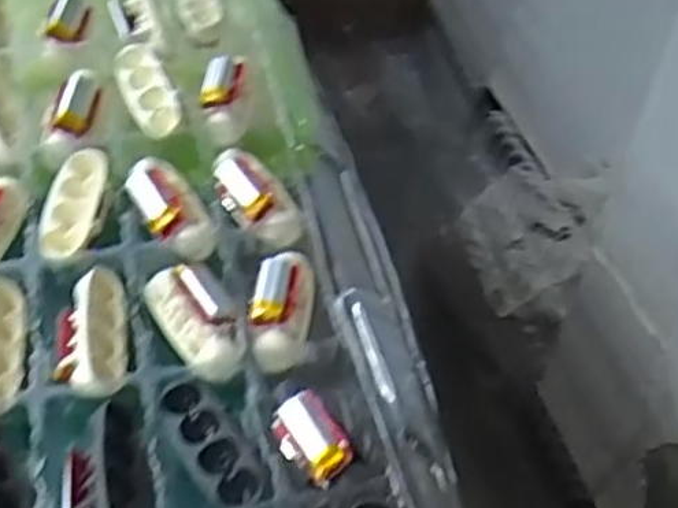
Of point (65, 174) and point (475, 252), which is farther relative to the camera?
point (475, 252)

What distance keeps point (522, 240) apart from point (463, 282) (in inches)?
5.61

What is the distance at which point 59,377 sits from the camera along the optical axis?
1.204 feet

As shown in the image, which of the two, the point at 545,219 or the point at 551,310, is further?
the point at 545,219

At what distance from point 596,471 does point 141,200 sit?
2.683 ft

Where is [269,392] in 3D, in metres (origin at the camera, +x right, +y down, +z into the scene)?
(-0.030, 0.059, 0.362)

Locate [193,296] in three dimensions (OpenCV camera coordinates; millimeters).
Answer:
(-65, 19, 379)

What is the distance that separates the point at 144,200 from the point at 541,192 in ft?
3.350

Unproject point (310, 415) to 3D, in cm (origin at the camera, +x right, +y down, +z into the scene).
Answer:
(-1.2, 6.5, 34.1)

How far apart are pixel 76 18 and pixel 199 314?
22.1 cm

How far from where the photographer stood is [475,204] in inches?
55.46

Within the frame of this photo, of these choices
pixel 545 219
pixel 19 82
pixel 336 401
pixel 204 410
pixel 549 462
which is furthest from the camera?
pixel 545 219

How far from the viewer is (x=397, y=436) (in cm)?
32.6

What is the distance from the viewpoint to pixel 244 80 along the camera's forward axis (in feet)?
1.536

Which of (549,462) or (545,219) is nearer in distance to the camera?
(549,462)

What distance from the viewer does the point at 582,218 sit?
4.419 feet

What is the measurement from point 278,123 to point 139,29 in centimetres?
11.3

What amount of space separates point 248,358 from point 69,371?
0.078 meters

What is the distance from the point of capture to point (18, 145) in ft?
1.428

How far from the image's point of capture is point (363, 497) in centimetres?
31.9

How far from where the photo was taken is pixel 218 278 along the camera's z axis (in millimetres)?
396

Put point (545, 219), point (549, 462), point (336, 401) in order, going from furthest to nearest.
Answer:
1. point (545, 219)
2. point (549, 462)
3. point (336, 401)

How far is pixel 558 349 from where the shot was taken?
113.7cm
